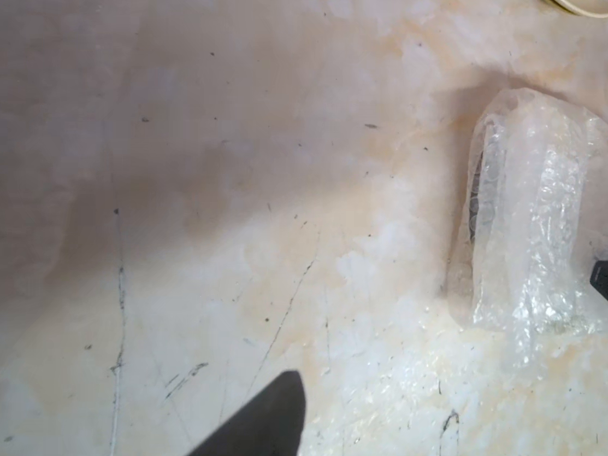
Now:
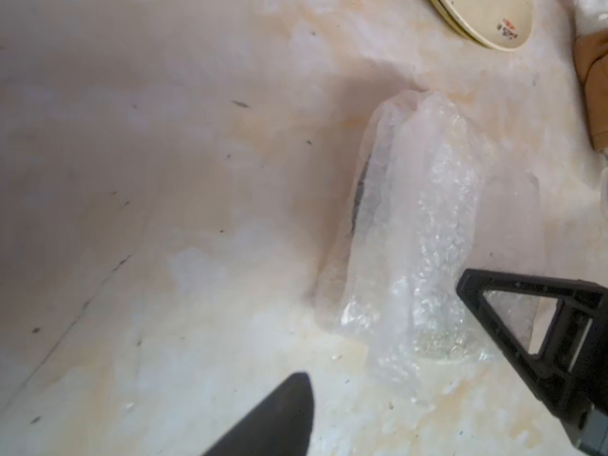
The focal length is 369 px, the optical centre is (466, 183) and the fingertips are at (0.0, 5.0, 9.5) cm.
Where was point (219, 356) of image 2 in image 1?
[378, 332]
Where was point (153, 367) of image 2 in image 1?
[337, 342]
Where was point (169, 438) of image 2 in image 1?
[354, 392]
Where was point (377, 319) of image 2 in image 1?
[502, 314]
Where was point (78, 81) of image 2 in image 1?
[261, 133]
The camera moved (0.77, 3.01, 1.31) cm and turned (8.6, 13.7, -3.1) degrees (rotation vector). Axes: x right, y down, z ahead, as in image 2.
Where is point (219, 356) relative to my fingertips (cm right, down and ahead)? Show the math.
Same point in image 1: (378, 332)
Lens distortion: small
Corrected for the turn = (378, 332) rotated by (-8.6, -13.7, 3.1) degrees = (253, 412)
Parallax in y = 412 - 356 = 56 px
Pixels from centre = 412 - 183 = 229 px
Depth = (focal length * move down - pixels from centre * move ahead) / parallax = (369 * 3.01 - 229 * 1.31) / 56 = (1110.69 - 299.99) / 56 = 810.7 / 56 = 14.5 cm
Right of the camera ≈ -9.8 cm
Down from the camera ≈ 6.4 cm
From the fingertips = (right, down, depth) - fingertips = (-9.8, 6.4, 14.5) - (0.0, 5.0, 9.5) = (-9.8, 1.4, 5.0) cm
If I closed now, would that point be between the fingertips? no
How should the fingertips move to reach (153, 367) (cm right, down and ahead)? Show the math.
Same point in image 1: (337, 342)
Lens distortion: small
Corrected for the turn = (337, 342) rotated by (-8.6, -13.7, 3.1) degrees = (196, 429)
Parallax in y = 429 - 367 = 62 px
Pixels from centre = 429 - 183 = 246 px
Depth = (focal length * move down - pixels from centre * move ahead) / parallax = (369 * 3.01 - 246 * 1.31) / 62 = (1110.69 - 322.26) / 62 = 788.43 / 62 = 12.7 cm
Right of the camera ≈ -10.9 cm
Down from the camera ≈ 6.0 cm
From the fingertips = (right, down, depth) - fingertips = (-10.9, 6.0, 12.7) - (0.0, 5.0, 9.5) = (-10.9, 1.0, 3.2) cm
If I closed now, would that point be between the fingertips? no
